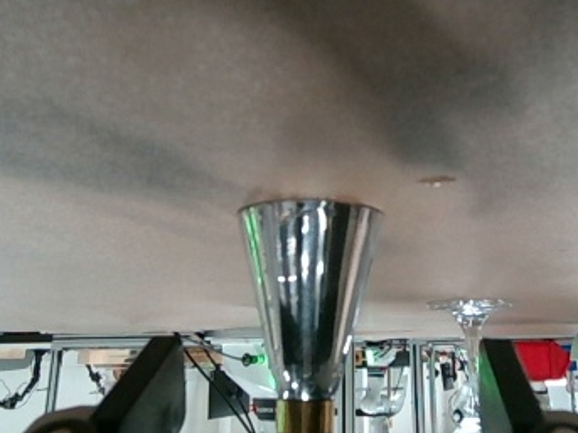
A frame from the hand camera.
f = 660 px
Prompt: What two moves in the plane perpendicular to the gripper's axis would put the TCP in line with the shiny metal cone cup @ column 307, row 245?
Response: 0.6 cm to the left; 3.5 cm up.

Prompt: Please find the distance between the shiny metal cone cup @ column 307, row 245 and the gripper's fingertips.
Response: 3.6 cm.

